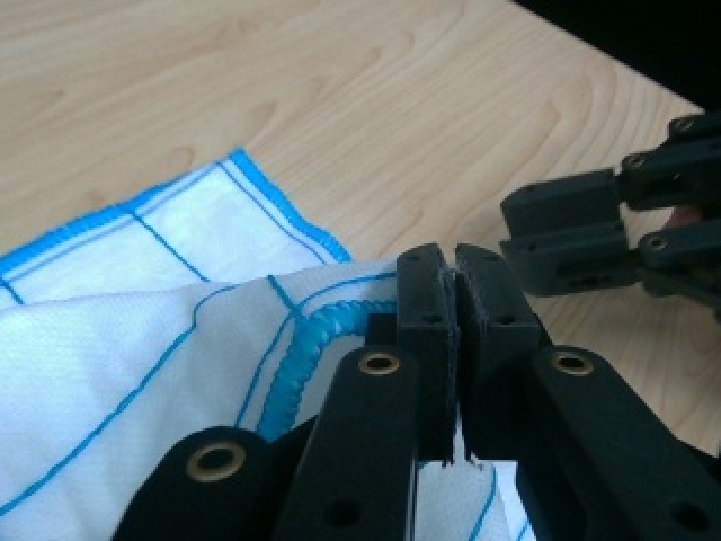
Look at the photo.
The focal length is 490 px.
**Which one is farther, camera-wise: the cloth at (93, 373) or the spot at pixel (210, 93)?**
The spot at pixel (210, 93).

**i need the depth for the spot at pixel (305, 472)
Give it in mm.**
It's 53 millimetres away.

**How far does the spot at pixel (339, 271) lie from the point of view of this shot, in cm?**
Its depth is about 15.8 centimetres.

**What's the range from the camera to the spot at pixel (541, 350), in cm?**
I'd estimate 7.4 centimetres.

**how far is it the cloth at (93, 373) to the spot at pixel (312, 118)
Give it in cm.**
It's about 15.0 centimetres.

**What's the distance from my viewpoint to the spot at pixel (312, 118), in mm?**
Estimated at 245 millimetres.

